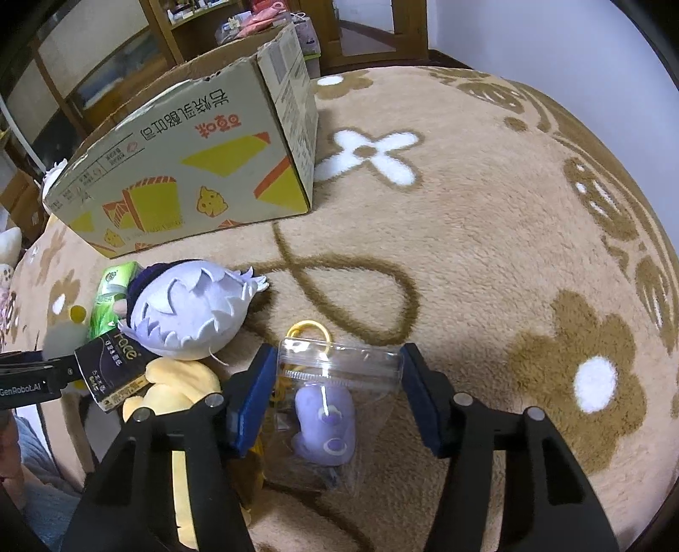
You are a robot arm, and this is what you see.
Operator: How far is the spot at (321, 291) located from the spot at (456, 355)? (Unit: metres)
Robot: 0.077 m
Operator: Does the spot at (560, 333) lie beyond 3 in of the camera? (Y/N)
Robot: Y
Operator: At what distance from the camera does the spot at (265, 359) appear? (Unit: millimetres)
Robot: 96 mm
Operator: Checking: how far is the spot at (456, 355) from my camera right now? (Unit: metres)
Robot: 0.113 m
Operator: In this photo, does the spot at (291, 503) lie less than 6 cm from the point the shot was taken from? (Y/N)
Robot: N
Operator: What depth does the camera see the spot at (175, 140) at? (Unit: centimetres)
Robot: 10.5 cm
